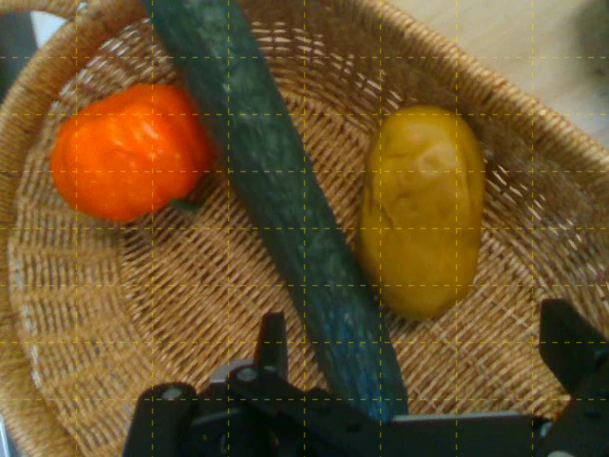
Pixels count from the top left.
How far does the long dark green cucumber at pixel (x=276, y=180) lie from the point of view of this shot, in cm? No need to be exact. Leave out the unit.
25
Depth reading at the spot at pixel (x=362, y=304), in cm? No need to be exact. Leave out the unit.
26
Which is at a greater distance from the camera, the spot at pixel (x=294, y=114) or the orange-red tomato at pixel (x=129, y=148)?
spot at pixel (x=294, y=114)
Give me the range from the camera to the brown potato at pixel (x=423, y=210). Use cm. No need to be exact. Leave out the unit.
23
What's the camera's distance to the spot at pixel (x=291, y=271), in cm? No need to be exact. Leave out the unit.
26
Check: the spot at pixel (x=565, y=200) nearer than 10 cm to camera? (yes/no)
no
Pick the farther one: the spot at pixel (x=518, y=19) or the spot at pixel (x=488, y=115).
spot at pixel (x=518, y=19)
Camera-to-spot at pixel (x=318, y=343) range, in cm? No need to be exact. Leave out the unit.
27
